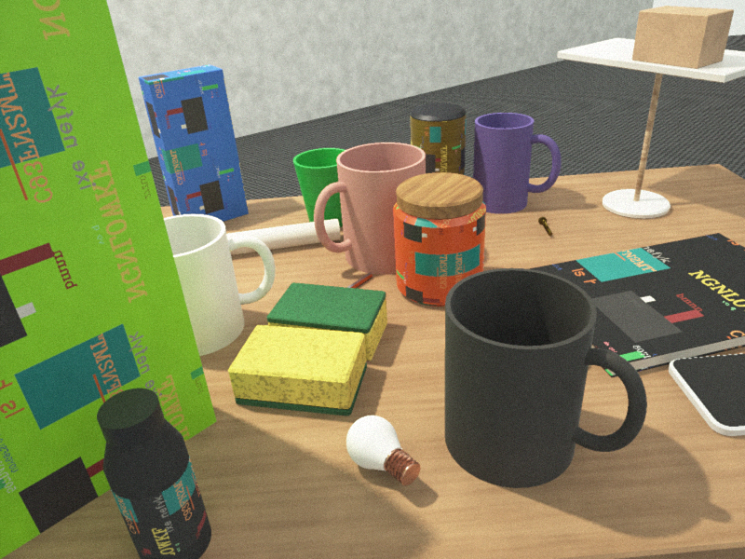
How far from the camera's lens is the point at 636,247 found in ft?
2.08

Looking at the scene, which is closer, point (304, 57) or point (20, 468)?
point (20, 468)

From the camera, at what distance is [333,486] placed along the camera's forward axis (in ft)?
1.26

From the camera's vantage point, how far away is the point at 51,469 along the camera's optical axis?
357mm

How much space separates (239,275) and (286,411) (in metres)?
0.23

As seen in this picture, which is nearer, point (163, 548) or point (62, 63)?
point (62, 63)

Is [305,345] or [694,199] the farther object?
[694,199]

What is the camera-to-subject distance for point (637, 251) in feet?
1.97

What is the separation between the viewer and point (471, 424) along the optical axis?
36.4 centimetres

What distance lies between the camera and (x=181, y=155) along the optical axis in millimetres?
689

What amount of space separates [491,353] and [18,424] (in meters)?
0.27

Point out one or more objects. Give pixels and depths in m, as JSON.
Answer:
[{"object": "box", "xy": [196, 142], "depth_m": 0.693}, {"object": "sponge", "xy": [332, 311], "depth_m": 0.498}]

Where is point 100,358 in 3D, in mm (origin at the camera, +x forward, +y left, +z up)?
(356, 164, -47)

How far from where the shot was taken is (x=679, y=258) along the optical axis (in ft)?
1.92

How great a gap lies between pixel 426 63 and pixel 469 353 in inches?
144.10

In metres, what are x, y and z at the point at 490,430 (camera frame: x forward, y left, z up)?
(0.357, -0.071, -0.091)

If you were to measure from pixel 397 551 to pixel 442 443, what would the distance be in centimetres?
8.9

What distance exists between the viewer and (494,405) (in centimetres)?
34.5
